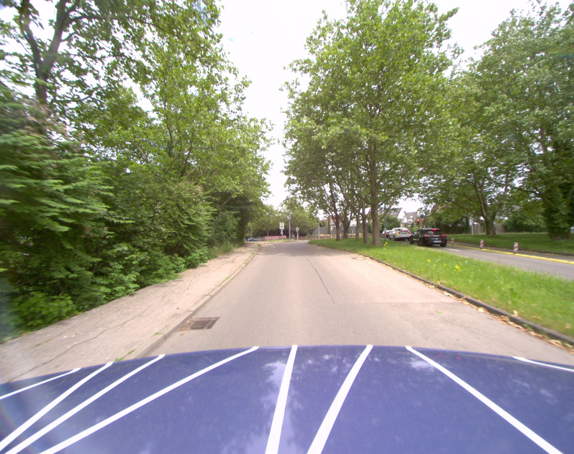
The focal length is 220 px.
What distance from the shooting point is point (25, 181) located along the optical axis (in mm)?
3406

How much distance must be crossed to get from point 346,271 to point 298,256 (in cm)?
610

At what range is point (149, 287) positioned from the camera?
6461 mm

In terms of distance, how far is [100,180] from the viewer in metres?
4.61

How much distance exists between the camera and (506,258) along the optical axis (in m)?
11.7

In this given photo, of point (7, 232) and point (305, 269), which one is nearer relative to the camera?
point (7, 232)

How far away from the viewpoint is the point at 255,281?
25.0 feet

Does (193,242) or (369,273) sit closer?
(369,273)

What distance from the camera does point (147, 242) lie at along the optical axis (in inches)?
266

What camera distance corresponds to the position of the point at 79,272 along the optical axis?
469 centimetres

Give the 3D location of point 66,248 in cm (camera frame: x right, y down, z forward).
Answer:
(-413, 42, 430)

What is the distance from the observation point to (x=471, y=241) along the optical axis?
21494mm

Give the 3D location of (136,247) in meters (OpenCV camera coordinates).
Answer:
(-4.03, 0.56, 6.10)

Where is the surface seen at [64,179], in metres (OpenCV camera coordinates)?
(-3.87, -0.81, 4.05)

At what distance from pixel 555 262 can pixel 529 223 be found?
60.1 meters

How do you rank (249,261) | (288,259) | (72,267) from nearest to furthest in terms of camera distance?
(72,267)
(249,261)
(288,259)

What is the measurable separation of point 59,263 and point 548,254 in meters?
22.3

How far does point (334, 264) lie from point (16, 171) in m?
9.64

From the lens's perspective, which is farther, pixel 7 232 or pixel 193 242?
pixel 193 242

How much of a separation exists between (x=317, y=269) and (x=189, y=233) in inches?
224

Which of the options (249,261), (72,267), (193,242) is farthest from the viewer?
(249,261)

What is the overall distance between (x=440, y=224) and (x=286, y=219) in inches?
1637

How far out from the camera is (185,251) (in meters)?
8.92
